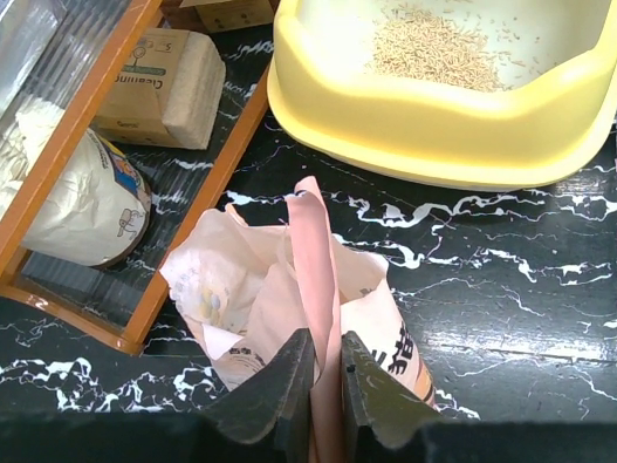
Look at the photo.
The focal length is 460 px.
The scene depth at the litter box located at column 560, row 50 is 43.3cm.
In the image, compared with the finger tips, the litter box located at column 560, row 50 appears higher.
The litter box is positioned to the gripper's right.
